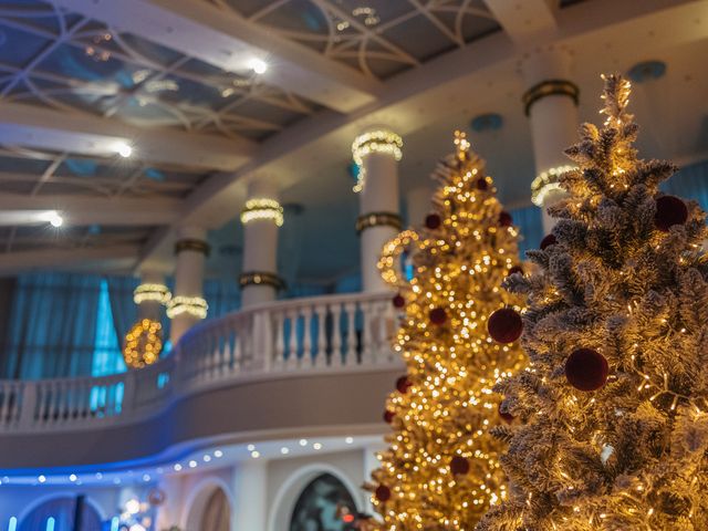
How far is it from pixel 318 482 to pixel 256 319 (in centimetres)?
251

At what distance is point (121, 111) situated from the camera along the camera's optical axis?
10250 millimetres

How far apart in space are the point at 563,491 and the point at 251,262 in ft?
30.4

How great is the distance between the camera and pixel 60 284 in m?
16.5

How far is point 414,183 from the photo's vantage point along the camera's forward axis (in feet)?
41.3

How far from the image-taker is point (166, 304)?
1484 cm

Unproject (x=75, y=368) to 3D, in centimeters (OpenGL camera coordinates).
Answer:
(-588, -219, -1603)

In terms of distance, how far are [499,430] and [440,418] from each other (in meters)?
1.78

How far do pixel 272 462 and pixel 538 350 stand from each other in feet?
21.8

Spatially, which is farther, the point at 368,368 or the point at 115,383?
the point at 115,383

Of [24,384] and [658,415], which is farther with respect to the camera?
[24,384]

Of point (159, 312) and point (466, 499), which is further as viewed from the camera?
point (159, 312)

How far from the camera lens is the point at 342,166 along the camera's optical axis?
39.1 feet

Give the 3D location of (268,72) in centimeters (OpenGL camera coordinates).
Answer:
(-102, 231, -906)

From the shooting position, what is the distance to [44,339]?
52.7 feet

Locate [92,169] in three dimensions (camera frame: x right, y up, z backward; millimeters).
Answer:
(-4070, 1489, -11805)

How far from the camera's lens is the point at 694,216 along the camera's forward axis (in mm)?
2752

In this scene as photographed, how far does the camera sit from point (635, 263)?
2.62 metres

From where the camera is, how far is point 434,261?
197 inches

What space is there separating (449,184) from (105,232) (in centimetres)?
1059

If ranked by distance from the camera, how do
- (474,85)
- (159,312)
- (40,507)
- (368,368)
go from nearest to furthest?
(368,368) → (474,85) → (40,507) → (159,312)

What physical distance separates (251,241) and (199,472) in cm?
350

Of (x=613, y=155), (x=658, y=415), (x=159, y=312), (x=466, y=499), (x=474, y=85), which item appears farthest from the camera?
(x=159, y=312)
